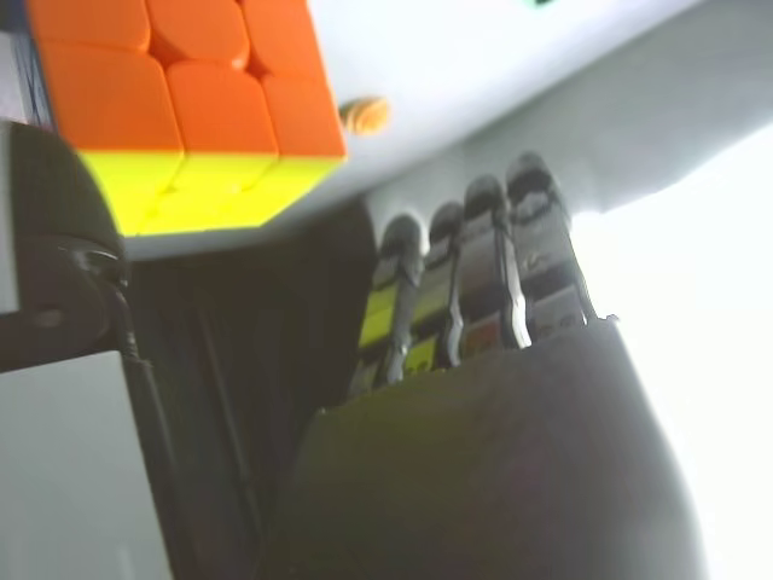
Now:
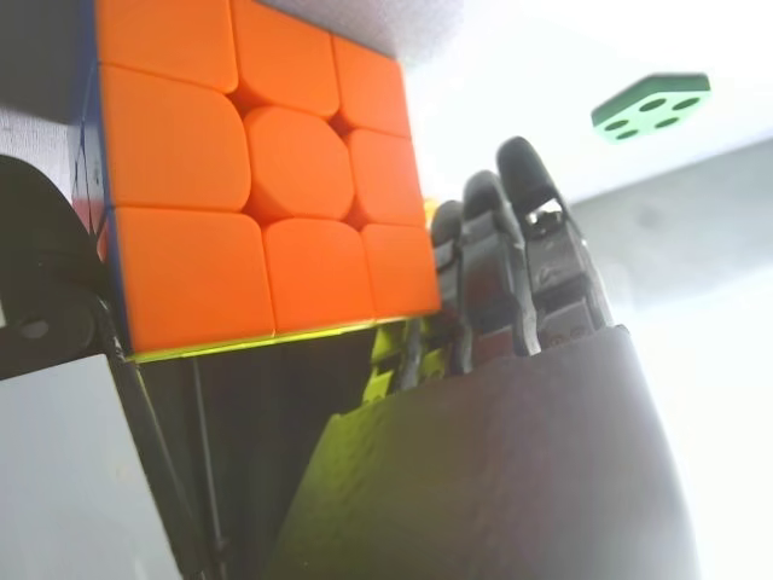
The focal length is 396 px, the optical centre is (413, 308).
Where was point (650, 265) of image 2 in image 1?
[602, 151]
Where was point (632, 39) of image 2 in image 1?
out of view
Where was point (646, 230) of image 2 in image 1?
[596, 115]
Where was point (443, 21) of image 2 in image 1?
out of view
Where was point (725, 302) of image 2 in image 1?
[672, 176]
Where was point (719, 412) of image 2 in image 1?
[672, 284]
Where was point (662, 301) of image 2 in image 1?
[615, 185]
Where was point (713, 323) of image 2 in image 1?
[662, 199]
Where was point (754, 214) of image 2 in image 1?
[695, 83]
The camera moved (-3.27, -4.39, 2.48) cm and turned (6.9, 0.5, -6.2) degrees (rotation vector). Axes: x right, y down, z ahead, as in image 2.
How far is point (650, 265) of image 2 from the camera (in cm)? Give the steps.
Same point in image 1: (602, 151)
Lens distortion: small
Corrected for the turn = (602, 151) rotated by (-6.9, -0.5, 6.2) degrees = (604, 224)
Shift in x = 604 - 650 = -46 px
Pixels from centre = 604 - 413 = 191 px
Depth = (focal length * move right - pixels from centre * move ahead) / shift = (396 * (-3.27) - 191 * 2.48) / (-46) = (-1294.92 - 473.68) / (-46) = -1768.6 / (-46) = 38.4 cm
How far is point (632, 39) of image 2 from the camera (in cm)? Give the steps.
Same point in image 1: out of view, so can't triangulate
Estimated depth ~ 15.9 cm
